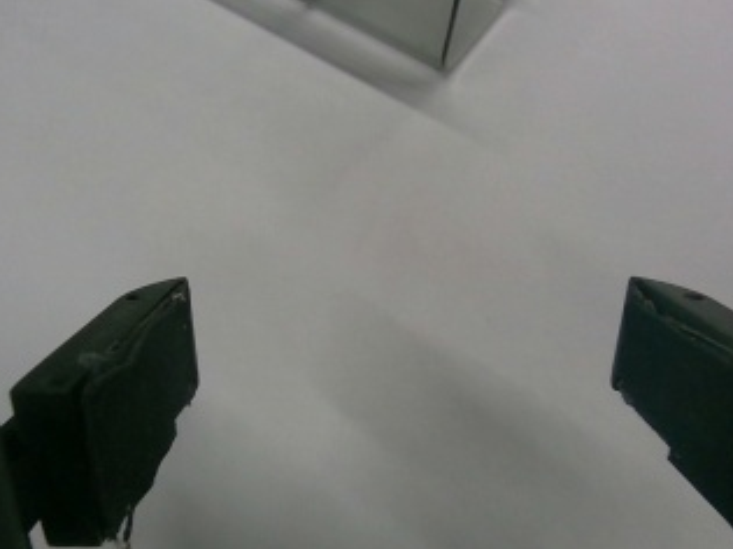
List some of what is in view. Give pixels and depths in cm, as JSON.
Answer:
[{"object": "box", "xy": [417, 24], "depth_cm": 18.1}]

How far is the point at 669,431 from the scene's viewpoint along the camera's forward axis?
8.0cm

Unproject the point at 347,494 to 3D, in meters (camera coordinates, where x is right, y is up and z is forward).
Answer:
(-0.005, -0.056, 0.128)

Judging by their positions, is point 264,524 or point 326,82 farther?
point 326,82

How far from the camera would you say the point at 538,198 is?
16.2 cm

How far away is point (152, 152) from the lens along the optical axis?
0.166 m

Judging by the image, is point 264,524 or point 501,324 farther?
point 501,324

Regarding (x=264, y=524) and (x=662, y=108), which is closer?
(x=264, y=524)

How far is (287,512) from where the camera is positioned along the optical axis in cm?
12.6

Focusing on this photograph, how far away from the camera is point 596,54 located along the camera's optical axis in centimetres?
18.7

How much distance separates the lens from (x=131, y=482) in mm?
71

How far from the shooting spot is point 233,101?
0.175m

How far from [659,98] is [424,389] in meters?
0.135

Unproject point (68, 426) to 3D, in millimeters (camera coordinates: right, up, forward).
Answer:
(-36, -19, 61)

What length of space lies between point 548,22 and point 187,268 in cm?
16.1

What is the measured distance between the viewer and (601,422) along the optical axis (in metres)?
0.135

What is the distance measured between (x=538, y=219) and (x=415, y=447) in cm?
7.9

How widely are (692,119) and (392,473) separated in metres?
0.157
